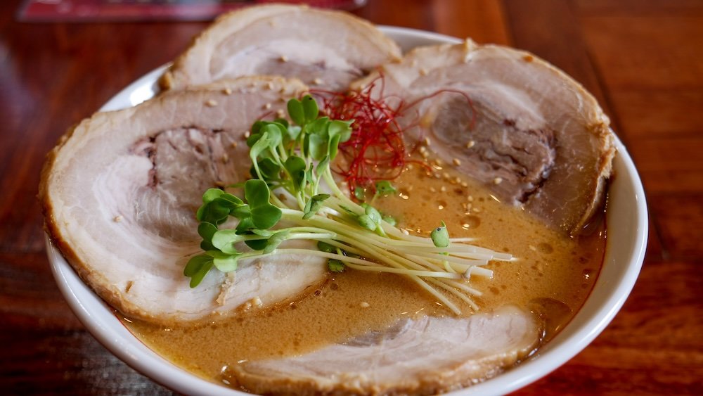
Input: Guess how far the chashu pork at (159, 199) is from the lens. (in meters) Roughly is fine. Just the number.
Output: 0.30
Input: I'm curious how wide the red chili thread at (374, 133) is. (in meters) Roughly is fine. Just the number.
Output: 0.04
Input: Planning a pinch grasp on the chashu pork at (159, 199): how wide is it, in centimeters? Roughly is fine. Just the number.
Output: 10
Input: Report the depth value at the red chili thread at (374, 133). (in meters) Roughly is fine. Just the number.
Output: 0.33
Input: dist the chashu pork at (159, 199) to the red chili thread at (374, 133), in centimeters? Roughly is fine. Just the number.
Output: 8
